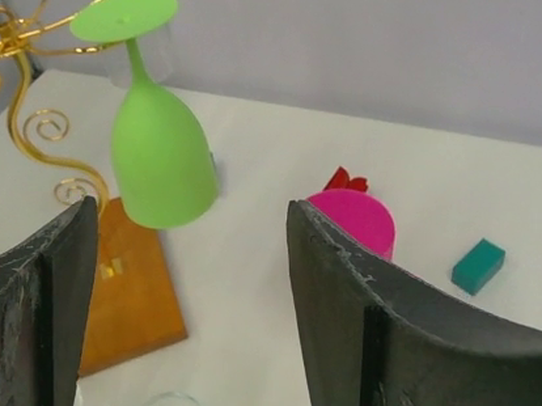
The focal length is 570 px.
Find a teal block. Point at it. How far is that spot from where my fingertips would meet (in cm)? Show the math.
Where the fingertips would meet: pixel (190, 210), depth ≈ 14.9 cm
Teal block: pixel (473, 271), depth ≈ 54.8 cm
Forward = object depth - fingertip depth = 54.8 - 14.9 = 39.9 cm
Right of the fingertips ≈ 26.4 cm
Down from the fingertips ≈ 11.5 cm
Straight-line distance = √(forward² + right² + down²) = √(39.9² + 26.4² + 11.5²) = 49.2 cm
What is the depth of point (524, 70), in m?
0.646
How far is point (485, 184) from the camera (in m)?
0.657
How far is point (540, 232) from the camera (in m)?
0.594
